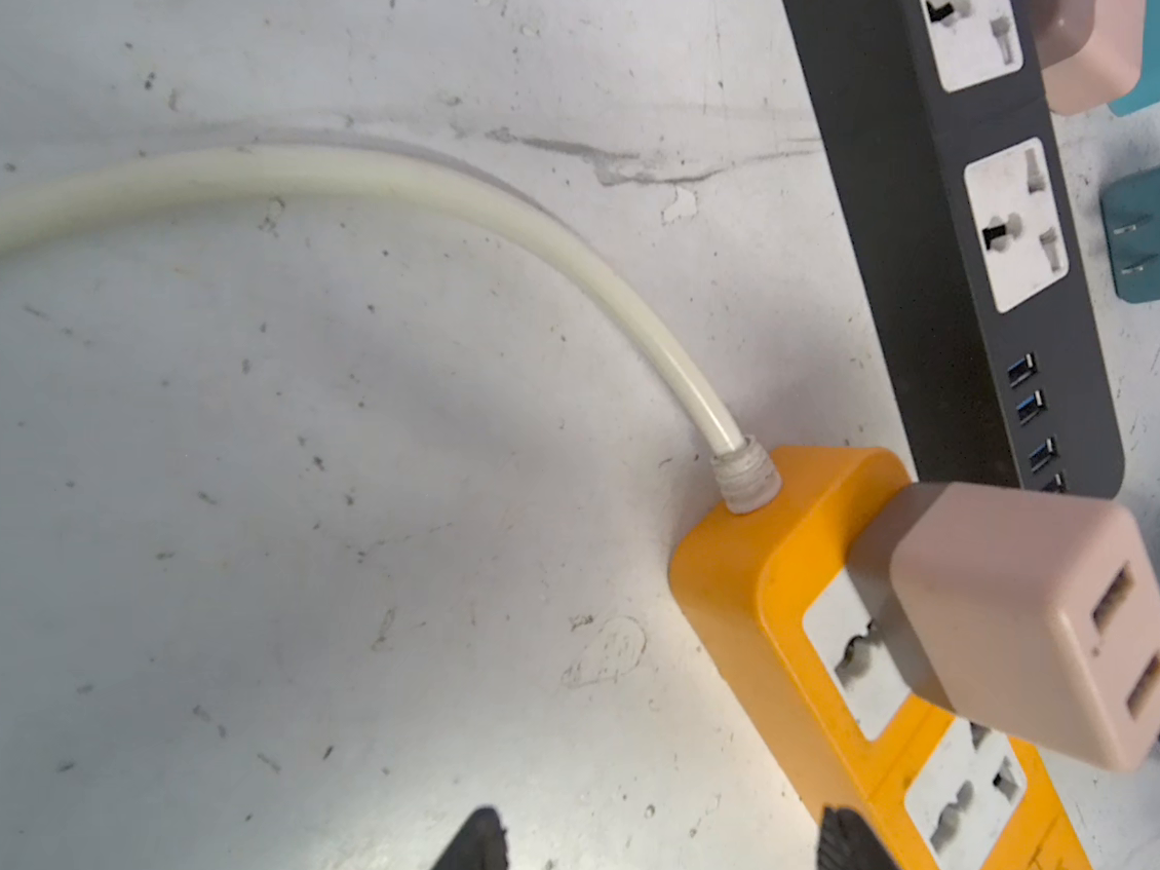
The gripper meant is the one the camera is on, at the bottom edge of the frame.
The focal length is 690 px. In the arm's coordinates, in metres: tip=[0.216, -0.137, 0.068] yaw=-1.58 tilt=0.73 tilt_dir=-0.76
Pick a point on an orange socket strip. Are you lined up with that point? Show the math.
Orange socket strip: pixel (756, 566)
Going straight down, the gripper lands at: (530, 739)
Gap right in the image ≈ 0.035 m
Gap up in the image ≈ 0.033 m
Image right, in the arm's axes = (cos(yaw), sin(yaw)) = (cos(-1.58), sin(-1.58)) = (-0.009, -1.000)
Image up, in the arm's axes = (-sin(yaw), cos(yaw)) = (1.000, -0.009)
Move = gap right × image right + gap up × image up = 0.035 × (-0.009, -1.000) + 0.033 × (1.000, -0.009) = (0.033, -0.035) m
Goal = tip + move = (0.216, -0.137) + (0.033, -0.035) = (0.249, -0.172) m
Length of the move = √(0.033² + (-0.035)²) = 0.048 m
Lined up (within 0.02 m)? 0.048 ≥ 0.02, so no
